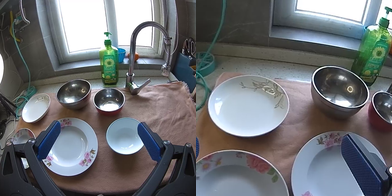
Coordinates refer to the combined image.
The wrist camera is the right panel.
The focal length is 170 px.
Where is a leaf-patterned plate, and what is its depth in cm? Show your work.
Pixel: (248, 105)
Edge pixels: (207, 106), (289, 106)
Size in the image = 289 - 207 = 82 px
Real size ≈ 17.9 cm
Distance from the camera = focal length · real size / size in the image = 170 · 17.9 / 82 = 37.1 cm
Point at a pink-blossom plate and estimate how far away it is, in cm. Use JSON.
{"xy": [331, 181], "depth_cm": 26.6}
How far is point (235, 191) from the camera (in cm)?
24.9
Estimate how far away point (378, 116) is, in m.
0.326
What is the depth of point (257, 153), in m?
0.311
